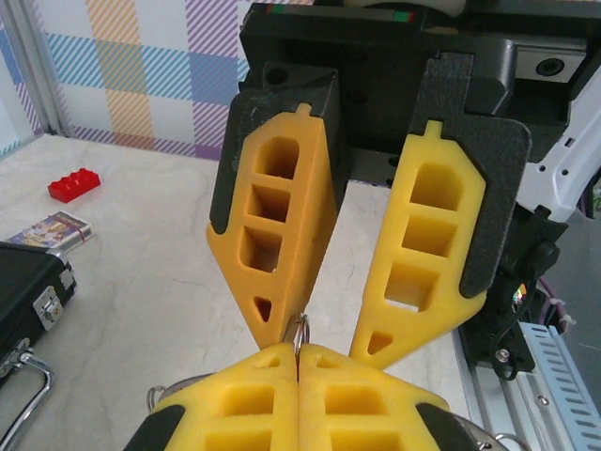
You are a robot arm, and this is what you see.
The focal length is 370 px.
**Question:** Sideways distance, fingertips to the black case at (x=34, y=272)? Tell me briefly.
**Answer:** Probably 25 cm left.

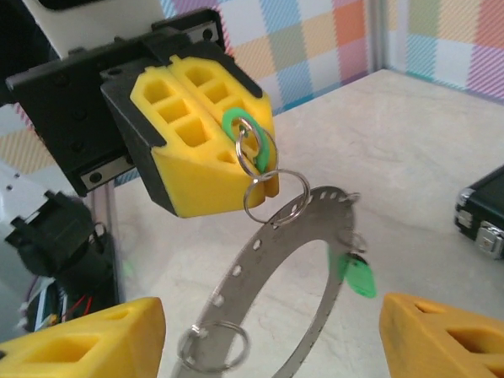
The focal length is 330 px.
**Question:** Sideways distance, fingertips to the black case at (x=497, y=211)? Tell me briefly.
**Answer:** Probably 24 cm right.

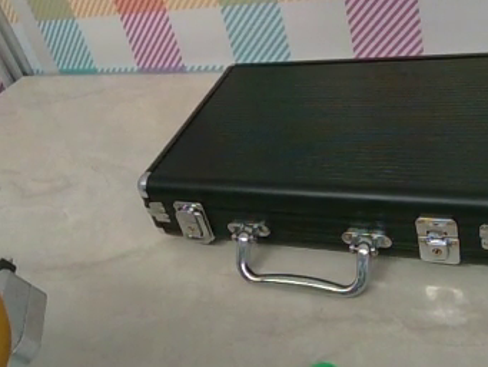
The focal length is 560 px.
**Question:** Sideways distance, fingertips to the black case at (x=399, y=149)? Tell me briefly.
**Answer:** Probably 9 cm right.

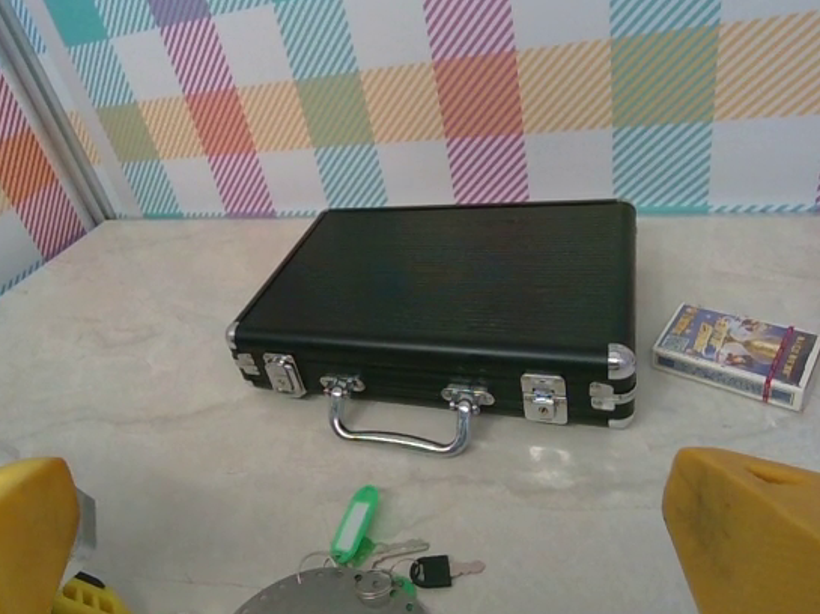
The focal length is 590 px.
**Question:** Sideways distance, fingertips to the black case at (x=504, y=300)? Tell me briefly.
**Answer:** Probably 10 cm right.

